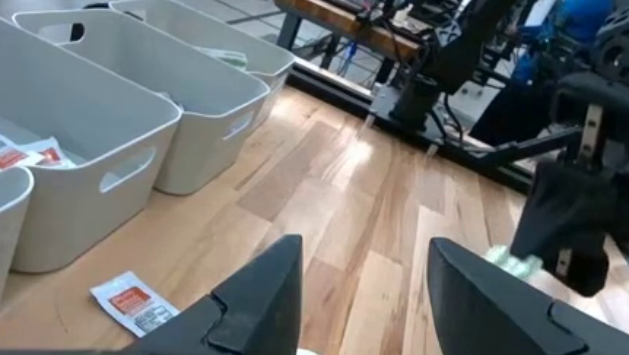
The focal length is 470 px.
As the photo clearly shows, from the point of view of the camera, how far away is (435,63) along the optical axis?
26.97 inches

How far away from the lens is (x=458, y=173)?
0.717m

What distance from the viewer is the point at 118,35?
1.643ft

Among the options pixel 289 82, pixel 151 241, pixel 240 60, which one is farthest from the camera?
pixel 289 82

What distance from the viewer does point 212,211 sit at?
40.0 cm

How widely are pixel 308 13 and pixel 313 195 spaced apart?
2.351 ft

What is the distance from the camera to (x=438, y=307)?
0.095 m

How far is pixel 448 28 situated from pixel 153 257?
1.766ft

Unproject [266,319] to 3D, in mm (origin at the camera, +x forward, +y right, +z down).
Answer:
(70, -7, 21)

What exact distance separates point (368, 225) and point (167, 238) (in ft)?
0.682

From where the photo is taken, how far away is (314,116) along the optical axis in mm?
696

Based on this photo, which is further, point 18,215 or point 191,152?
point 191,152

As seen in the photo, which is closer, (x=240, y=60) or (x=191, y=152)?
(x=191, y=152)

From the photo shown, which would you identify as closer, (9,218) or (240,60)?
(9,218)

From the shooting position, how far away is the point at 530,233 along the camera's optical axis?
33.1cm

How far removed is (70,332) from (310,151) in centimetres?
37.3

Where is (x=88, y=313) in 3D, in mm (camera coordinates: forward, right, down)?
(269, -129, 77)

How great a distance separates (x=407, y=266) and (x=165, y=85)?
1.034 feet

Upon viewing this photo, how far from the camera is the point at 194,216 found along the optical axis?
0.385 metres

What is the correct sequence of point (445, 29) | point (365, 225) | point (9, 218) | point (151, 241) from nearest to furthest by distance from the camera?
point (9, 218), point (151, 241), point (365, 225), point (445, 29)

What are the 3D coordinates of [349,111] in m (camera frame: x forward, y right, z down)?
(0.773, 0.057, -0.107)

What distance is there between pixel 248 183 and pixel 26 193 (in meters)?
0.250

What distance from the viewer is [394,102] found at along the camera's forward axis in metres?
0.760
